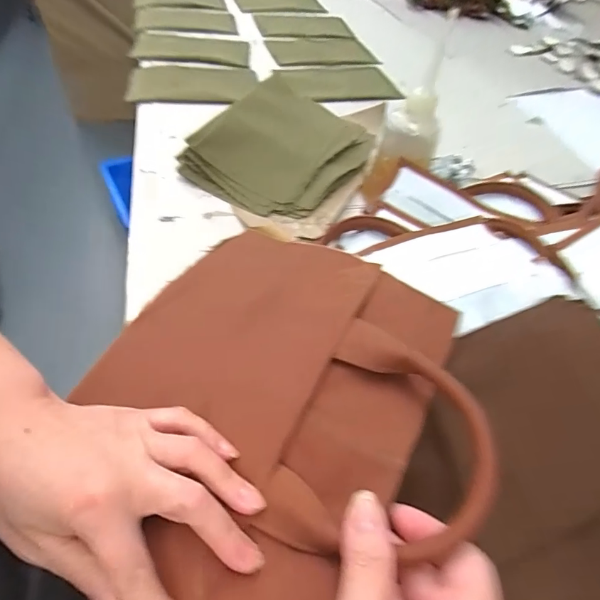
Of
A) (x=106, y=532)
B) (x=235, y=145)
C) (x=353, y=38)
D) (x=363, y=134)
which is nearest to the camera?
(x=106, y=532)

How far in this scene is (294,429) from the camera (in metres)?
0.265

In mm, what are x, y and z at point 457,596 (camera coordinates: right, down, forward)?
(68, 128, 193)

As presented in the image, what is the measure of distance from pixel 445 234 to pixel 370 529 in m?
0.253

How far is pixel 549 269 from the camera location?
34.9 centimetres

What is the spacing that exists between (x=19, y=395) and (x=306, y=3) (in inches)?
42.04

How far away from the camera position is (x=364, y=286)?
1.045 feet

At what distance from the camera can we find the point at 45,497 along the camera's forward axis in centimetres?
20.6

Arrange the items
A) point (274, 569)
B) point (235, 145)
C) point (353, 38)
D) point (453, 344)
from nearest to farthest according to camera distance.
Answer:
point (274, 569) → point (453, 344) → point (235, 145) → point (353, 38)

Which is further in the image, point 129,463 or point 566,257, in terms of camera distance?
point 566,257

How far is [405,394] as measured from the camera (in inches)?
10.83

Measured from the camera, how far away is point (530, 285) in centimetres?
34.3

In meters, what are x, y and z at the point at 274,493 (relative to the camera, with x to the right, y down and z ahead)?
(-0.015, 0.111, 0.247)

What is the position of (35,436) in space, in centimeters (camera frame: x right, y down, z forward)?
(-14.3, 7.4, 22.3)

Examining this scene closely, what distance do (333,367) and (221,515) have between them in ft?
0.357

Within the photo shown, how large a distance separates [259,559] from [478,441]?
0.135 meters

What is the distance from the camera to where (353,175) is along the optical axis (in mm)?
475

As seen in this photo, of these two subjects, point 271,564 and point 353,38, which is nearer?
point 271,564

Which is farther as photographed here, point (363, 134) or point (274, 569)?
point (363, 134)

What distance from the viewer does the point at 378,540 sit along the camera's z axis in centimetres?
20.6

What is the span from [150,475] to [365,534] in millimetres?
114

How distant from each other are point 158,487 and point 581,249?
1.199 ft

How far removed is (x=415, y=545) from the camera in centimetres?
21.5
